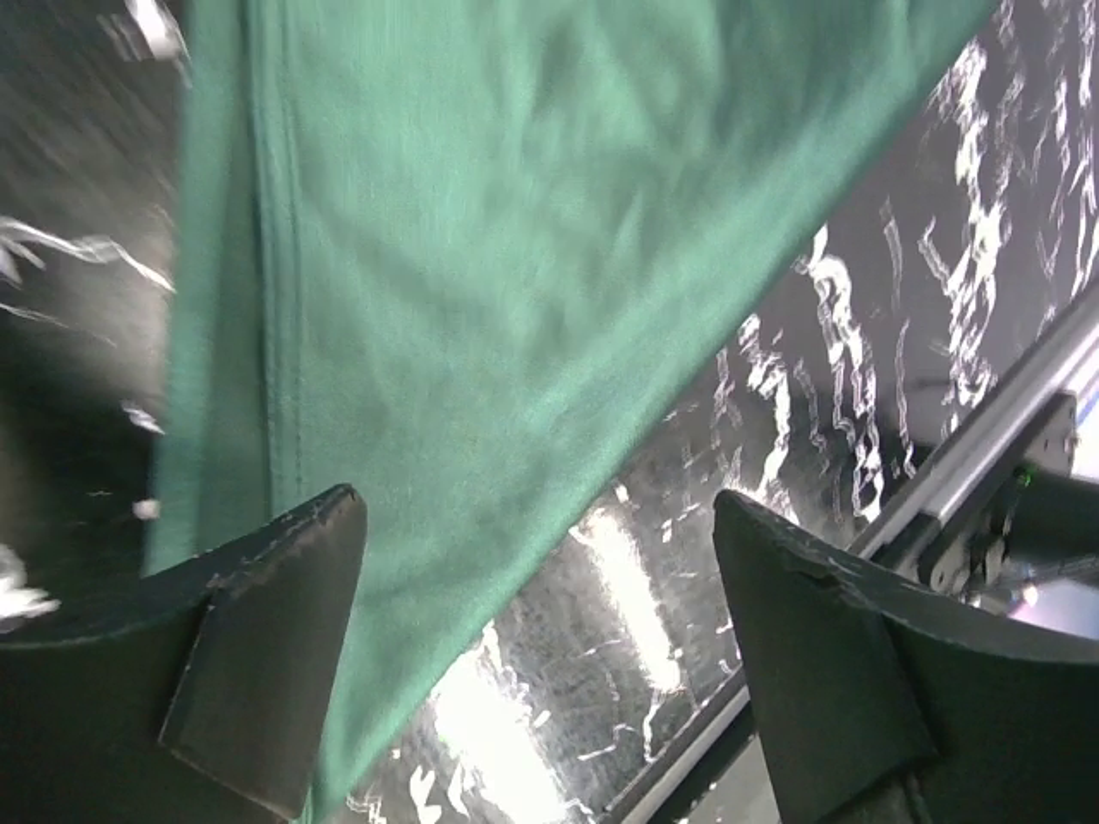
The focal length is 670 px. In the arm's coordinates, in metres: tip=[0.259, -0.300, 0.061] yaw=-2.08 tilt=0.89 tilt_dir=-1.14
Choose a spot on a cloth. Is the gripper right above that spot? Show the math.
Cloth: at (478, 224)
Going straight down, the gripper lands at: (450, 464)
Error right in the picture ≈ 0.008 m
Error up in the picture ≈ 0.064 m
Picture right, in the arm's axes = (cos(yaw), sin(yaw)) = (cos(-2.08), sin(-2.08)) = (-0.487, -0.873)
Picture up, in the arm's axes = (-sin(yaw), cos(yaw)) = (0.873, -0.487)
Move = error right × picture right + error up × picture up = 0.008 × (-0.487, -0.873) + 0.064 × (0.873, -0.487) = (0.052, -0.038) m
New position = tip + move = (0.259, -0.300) + (0.052, -0.038) = (0.311, -0.338) m
Distance to move = √(0.052² + (-0.038)²) = 0.064 m
Lined up (within 0.02 m)? 0.064 ≥ 0.02, so no
